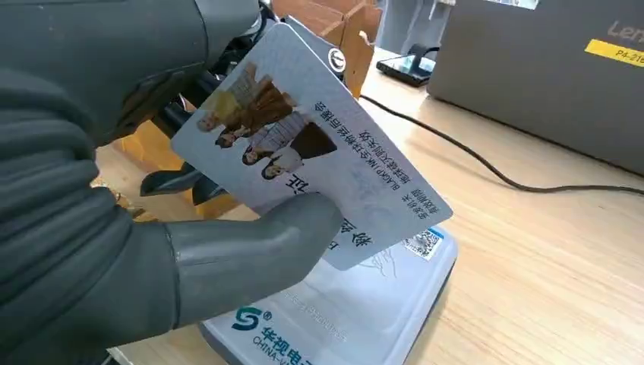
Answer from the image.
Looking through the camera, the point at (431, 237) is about 8.4 in away.
